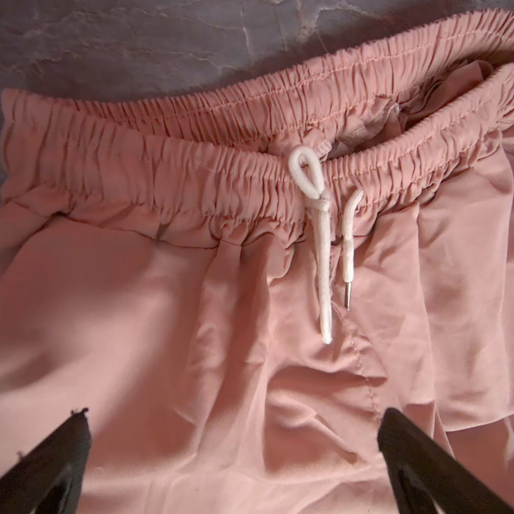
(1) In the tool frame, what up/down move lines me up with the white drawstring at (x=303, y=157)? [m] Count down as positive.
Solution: -0.067
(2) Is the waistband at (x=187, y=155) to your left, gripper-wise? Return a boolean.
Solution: true
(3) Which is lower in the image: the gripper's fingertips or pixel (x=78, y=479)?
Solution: pixel (x=78, y=479)
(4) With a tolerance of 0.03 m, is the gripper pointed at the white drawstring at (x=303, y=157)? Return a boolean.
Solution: false
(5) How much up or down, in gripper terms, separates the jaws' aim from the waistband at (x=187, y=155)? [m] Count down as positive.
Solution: -0.068
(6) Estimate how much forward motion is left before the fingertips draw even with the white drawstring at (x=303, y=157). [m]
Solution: 0.076
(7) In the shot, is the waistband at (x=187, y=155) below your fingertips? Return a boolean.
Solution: false
